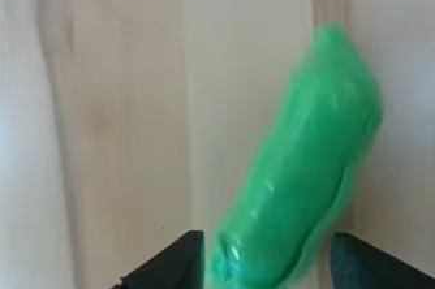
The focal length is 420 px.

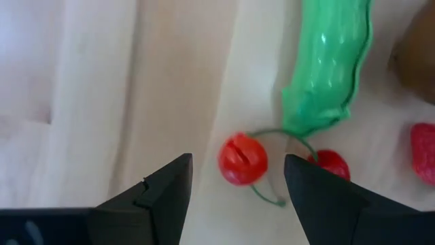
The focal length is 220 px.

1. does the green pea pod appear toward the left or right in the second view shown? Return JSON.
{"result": "right"}
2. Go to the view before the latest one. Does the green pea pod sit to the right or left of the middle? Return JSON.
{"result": "right"}
